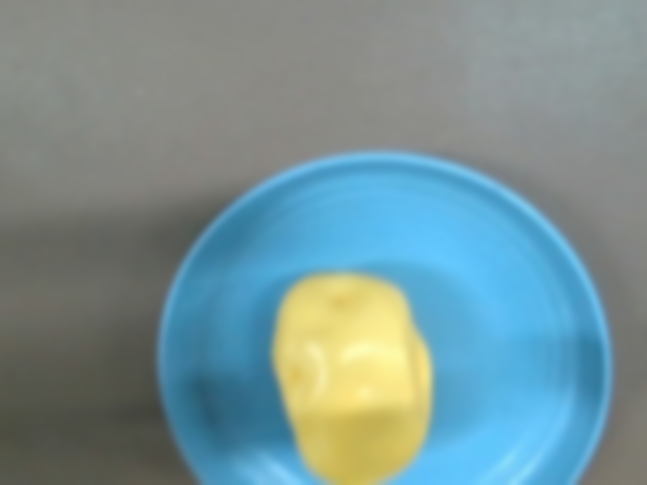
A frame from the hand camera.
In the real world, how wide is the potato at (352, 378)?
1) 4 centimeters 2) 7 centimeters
2

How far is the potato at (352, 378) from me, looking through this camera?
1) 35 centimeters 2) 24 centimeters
2

